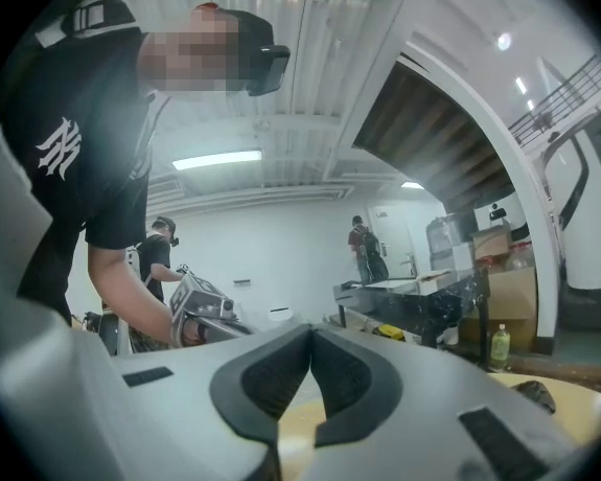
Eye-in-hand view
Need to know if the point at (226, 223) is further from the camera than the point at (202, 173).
Yes.
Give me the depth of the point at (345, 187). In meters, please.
Maybe 2.93 m.
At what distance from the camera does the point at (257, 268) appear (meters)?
2.81 m.
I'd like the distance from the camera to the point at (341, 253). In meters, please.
Its depth is about 3.03 m.
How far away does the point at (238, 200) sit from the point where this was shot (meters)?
Estimated at 2.81 m.
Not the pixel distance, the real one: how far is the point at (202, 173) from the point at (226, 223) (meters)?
1.01 m
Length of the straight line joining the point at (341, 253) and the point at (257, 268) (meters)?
Roughly 1.60 m.
